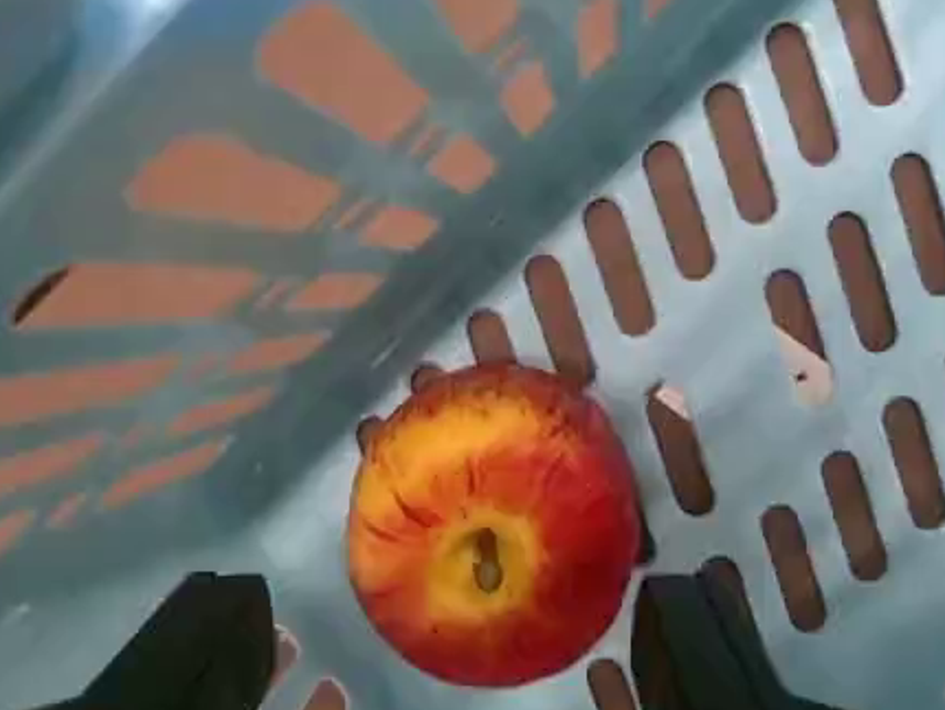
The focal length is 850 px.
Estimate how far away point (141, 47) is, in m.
0.071
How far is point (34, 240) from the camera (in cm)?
8.1
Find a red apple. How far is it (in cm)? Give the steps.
Pixel: (495, 515)
Edge pixels: (493, 365), (493, 684)
Size in the image = 684 − 365 = 319 px
True size ≈ 6.9 cm
Depth = focal length × true size / size in the image = 850 × 6.9 / 319 = 18.4 cm
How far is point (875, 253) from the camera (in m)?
0.224
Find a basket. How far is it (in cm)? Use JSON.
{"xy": [779, 113], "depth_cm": 22.2}
